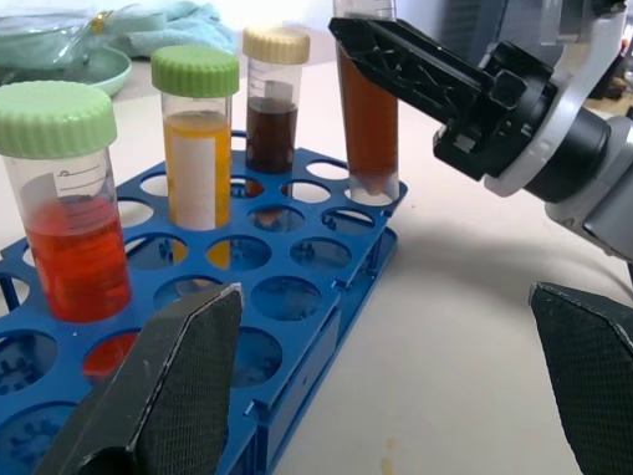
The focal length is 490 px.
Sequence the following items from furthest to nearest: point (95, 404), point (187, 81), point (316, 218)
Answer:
point (316, 218), point (187, 81), point (95, 404)

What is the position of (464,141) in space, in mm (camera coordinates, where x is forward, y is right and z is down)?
(229, 70, -45)

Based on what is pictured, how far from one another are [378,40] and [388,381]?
0.151 meters

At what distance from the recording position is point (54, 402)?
149 mm

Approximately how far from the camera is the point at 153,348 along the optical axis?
7.1 centimetres

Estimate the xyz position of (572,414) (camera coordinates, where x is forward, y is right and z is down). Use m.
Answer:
(0.083, 0.045, 0.031)

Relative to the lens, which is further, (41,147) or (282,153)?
(282,153)

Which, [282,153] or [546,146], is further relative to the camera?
[282,153]

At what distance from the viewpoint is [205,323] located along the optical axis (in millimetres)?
83

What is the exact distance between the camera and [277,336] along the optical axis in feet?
0.578

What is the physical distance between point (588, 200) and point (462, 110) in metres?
0.081

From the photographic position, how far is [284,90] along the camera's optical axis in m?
0.264

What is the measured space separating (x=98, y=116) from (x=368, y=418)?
0.148 metres

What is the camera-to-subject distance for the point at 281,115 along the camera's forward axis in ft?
0.893

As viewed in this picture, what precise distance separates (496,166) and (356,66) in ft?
0.266

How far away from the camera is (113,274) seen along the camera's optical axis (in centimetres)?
17.6

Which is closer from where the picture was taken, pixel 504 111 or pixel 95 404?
pixel 95 404

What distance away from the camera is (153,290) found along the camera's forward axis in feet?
0.642

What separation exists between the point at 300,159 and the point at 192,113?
0.114 metres

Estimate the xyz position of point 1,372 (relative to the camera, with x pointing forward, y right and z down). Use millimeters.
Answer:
(172, -109, 47)

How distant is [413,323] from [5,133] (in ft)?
0.623

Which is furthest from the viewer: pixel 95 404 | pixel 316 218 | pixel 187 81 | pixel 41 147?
pixel 316 218

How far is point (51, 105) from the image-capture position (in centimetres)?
14.6
